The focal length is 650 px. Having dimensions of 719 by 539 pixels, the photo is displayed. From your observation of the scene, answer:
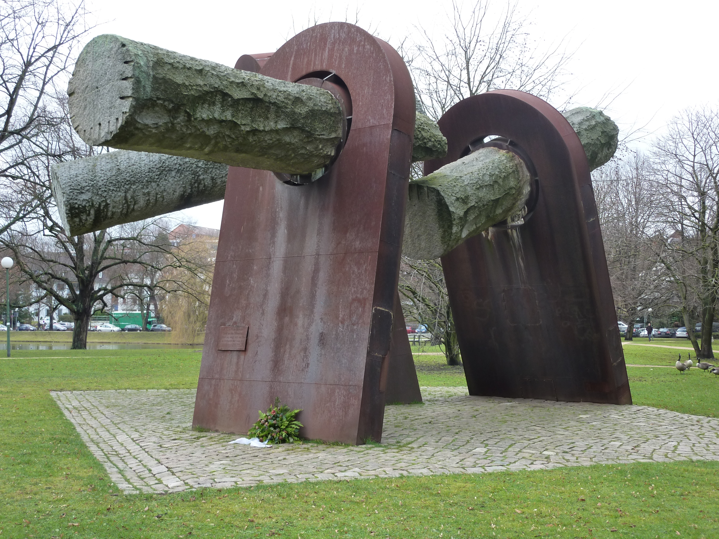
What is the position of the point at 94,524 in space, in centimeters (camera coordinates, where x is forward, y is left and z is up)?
(421, 171, -165)

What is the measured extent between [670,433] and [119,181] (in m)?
7.46

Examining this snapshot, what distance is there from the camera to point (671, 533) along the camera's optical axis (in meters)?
4.08

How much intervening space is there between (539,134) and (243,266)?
5.00m

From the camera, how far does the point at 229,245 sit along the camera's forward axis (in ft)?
28.0

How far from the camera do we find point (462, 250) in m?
11.5

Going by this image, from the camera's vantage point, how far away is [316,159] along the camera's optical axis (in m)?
7.32

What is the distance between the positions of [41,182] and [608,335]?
1870 centimetres

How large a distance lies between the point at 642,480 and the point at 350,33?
18.5ft

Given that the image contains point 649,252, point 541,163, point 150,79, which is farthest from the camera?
point 649,252

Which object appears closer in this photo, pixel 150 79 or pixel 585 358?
pixel 150 79

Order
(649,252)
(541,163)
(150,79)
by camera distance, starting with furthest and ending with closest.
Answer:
(649,252) → (541,163) → (150,79)

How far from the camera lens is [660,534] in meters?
4.07

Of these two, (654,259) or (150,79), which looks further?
(654,259)

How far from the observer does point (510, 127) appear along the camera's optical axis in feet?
34.0

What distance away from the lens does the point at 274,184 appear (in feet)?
26.8

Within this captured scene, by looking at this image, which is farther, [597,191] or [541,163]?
[597,191]

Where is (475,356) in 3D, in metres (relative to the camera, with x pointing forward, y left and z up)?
(11.80, -2.10, -1.58)

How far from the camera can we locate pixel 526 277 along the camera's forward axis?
10695 mm

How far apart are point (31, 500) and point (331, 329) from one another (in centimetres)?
337

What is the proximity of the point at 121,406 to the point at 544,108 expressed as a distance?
8.42 metres

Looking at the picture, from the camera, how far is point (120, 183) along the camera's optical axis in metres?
7.73

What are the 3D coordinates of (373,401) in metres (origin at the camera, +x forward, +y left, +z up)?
(6.98, -0.14, -1.42)
